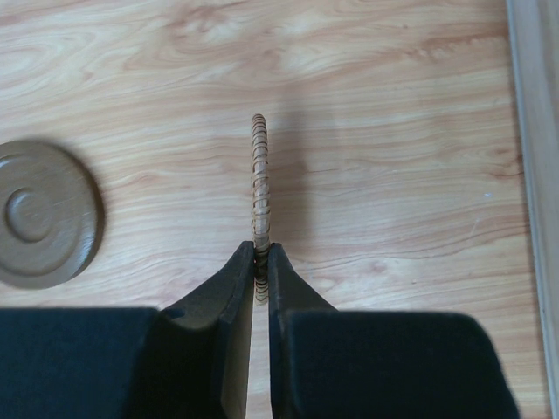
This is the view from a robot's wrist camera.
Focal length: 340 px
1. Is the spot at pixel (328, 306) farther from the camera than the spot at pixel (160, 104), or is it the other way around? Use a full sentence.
Of the spot at pixel (328, 306) and the spot at pixel (160, 104), the one farther from the camera is the spot at pixel (160, 104).
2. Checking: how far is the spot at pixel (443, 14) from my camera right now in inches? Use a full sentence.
The picture puts the spot at pixel (443, 14) at a depth of 8.3 inches.
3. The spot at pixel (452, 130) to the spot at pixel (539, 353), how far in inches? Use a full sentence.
The spot at pixel (452, 130) and the spot at pixel (539, 353) sit about 6.1 inches from each other.
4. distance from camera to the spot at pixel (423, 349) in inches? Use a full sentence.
In camera coordinates, the spot at pixel (423, 349) has a depth of 1.3 inches.
